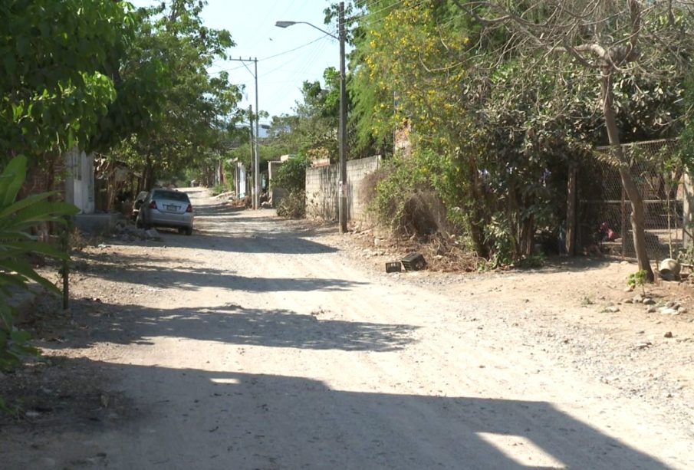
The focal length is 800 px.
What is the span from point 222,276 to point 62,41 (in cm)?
999

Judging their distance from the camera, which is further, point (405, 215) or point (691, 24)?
point (405, 215)

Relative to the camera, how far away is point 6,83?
7.06 metres

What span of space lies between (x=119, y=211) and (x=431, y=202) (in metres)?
21.3

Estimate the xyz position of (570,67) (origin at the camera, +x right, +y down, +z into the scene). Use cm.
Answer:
(408, -305, 1460)

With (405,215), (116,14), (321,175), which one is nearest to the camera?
(116,14)

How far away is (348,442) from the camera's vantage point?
18.6 ft

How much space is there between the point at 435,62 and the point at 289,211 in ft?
82.6

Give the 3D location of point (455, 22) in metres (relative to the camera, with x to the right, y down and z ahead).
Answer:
(2.81, -5.53, 20.80)

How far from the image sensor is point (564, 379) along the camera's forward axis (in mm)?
7707

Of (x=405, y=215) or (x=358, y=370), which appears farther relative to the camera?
(x=405, y=215)

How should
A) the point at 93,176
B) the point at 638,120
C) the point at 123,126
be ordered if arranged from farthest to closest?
the point at 93,176
the point at 638,120
the point at 123,126

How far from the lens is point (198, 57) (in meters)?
32.0

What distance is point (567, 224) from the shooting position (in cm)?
1658

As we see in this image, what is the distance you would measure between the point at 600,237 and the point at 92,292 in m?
9.88

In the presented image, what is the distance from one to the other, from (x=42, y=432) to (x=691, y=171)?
31.0ft

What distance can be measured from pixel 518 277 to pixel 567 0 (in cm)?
549

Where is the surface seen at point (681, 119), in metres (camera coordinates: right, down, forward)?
(5.06, -1.75, 12.09)

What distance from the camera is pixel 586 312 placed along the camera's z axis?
37.8 feet

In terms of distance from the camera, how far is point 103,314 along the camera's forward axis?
1126 cm

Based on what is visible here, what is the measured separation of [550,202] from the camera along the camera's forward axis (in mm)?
16344

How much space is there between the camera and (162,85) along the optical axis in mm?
9641

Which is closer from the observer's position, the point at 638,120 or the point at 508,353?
the point at 508,353
